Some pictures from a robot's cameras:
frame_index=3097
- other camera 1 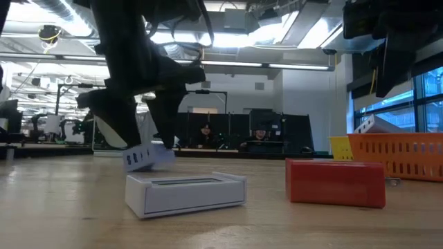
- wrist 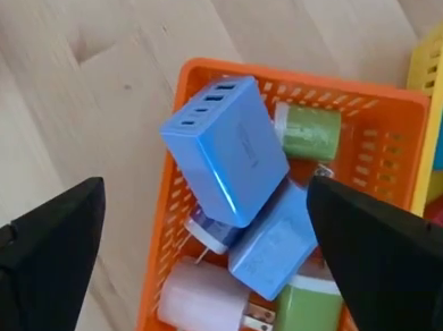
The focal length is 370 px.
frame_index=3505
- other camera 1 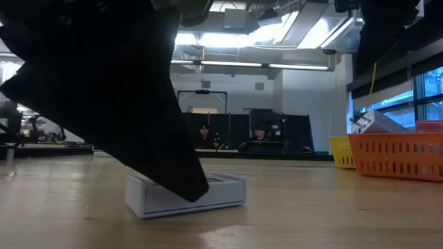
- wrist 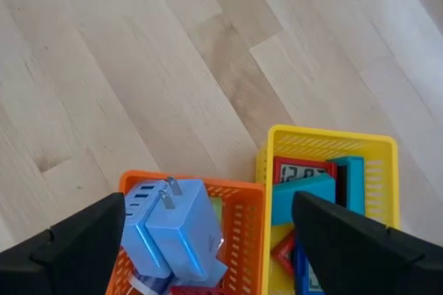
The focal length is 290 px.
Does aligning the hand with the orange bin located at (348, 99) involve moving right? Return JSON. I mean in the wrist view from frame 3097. {"value": true}
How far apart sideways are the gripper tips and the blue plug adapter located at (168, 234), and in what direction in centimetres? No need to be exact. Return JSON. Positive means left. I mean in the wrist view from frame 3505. {"left_cm": 2}
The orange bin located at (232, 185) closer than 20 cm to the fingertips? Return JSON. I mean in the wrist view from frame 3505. {"value": true}
